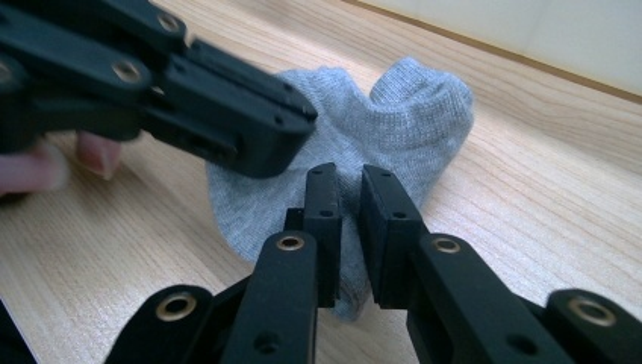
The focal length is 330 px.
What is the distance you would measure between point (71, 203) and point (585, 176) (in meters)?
0.204

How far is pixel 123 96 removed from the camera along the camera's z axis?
7.3cm

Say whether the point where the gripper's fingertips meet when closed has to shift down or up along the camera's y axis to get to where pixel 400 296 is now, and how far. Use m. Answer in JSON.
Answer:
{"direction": "down", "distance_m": 0.019}

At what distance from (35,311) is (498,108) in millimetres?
196

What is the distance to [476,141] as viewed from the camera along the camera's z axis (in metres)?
0.137

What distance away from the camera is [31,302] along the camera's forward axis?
0.114 m

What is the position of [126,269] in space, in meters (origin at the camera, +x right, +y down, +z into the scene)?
(-0.070, 0.032, 0.118)

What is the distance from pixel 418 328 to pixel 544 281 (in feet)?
0.210

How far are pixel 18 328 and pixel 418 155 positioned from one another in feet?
0.465

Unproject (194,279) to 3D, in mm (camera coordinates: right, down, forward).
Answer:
(-44, 34, 114)

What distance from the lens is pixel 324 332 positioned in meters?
0.101

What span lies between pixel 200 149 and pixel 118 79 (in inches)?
1.01

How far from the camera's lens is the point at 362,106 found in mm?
97

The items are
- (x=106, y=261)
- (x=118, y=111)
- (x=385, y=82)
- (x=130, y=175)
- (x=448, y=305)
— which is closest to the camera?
(x=448, y=305)

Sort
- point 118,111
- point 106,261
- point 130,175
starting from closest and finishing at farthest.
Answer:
point 118,111 → point 106,261 → point 130,175

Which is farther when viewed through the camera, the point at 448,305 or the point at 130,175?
the point at 130,175

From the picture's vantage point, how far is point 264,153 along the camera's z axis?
92 millimetres

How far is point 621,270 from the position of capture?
0.105 meters

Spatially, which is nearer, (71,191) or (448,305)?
(448,305)

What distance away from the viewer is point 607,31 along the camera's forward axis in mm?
128

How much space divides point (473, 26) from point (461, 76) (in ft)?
0.088

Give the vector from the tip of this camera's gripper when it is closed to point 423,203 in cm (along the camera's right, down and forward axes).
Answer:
(2.9, 0.2, 0.9)

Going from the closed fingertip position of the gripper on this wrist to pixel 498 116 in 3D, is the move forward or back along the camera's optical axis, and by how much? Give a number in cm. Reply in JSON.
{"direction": "forward", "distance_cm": 3.1}

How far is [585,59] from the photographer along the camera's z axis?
5.55 inches

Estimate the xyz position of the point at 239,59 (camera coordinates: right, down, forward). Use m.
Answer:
(-0.023, -0.035, 0.095)

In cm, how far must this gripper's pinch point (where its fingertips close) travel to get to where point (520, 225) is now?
6.3

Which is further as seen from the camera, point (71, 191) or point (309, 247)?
point (71, 191)
